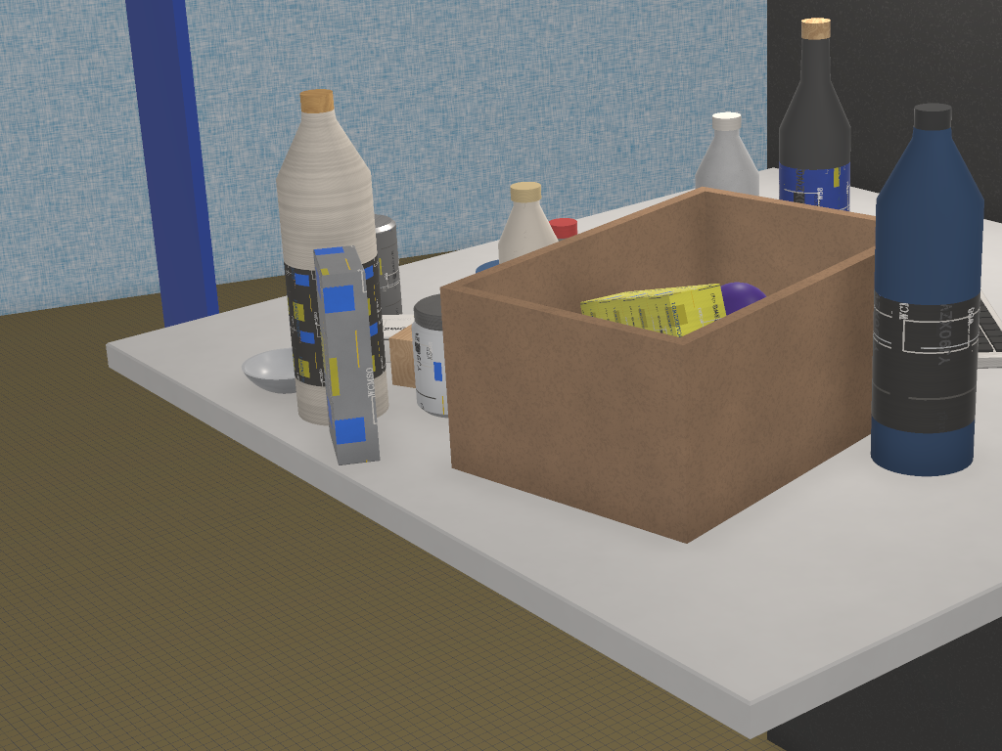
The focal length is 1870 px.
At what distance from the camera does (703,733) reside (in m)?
2.94

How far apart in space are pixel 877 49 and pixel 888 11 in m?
0.05

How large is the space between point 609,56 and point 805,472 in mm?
3890

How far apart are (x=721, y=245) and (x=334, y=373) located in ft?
1.44

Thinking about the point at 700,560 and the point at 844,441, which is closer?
the point at 700,560

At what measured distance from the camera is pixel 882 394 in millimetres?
1602

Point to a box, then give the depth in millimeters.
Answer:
(346,354), 1652 millimeters

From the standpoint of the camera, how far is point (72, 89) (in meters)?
4.94

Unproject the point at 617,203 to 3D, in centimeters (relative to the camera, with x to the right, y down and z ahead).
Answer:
(34.6, -50.8, 554.1)

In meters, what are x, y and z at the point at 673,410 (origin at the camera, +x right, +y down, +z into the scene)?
(0.136, 0.027, 1.471)

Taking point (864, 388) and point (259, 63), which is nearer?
point (864, 388)

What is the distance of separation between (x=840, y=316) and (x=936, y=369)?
0.318ft

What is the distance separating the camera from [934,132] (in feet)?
5.00

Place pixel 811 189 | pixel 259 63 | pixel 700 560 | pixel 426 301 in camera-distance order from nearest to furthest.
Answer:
pixel 700 560, pixel 426 301, pixel 811 189, pixel 259 63

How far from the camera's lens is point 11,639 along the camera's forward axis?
3.35m

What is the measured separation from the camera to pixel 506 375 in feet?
5.21

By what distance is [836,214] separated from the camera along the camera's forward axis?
5.761 ft

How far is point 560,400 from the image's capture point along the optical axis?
5.092 feet
